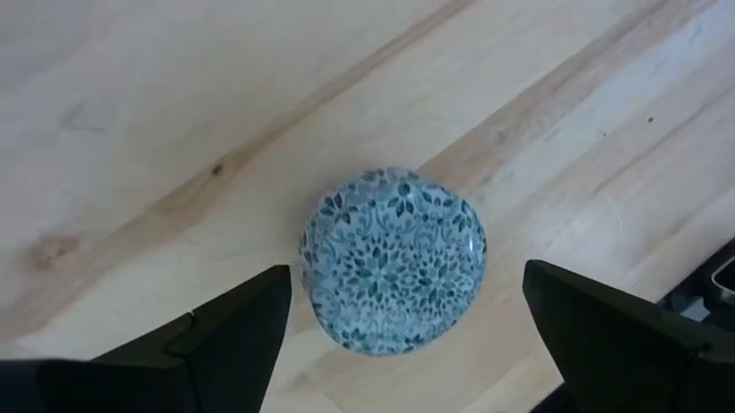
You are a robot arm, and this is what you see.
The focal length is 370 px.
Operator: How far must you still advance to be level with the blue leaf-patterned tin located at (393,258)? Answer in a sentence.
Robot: Projected onto the approach axis, the distance from the fingertips to the blue leaf-patterned tin comes to 0.9 cm.
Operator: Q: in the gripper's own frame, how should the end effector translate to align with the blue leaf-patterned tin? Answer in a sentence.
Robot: To center the blue leaf-patterned tin on the tool axis, the gripper moves 0.3 cm to the left and 0.1 cm up.
